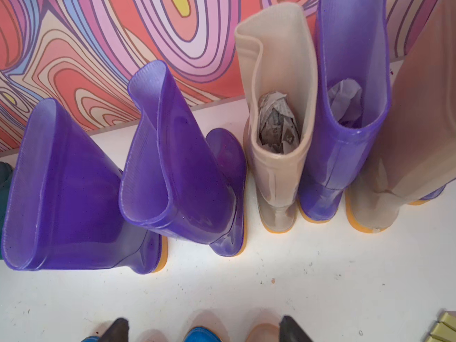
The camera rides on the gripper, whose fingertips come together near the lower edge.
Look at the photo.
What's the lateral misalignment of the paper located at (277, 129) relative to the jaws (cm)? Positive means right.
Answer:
8.0
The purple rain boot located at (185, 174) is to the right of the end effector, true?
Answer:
no
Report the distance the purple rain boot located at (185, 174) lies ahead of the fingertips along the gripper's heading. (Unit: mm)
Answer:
131
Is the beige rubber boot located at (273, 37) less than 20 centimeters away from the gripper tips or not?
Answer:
no
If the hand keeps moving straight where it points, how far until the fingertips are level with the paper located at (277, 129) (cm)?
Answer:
20.5
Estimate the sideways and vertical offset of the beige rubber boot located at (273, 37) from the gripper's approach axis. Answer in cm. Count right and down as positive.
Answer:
[6.6, -11.6]
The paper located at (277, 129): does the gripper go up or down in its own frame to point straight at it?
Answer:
up
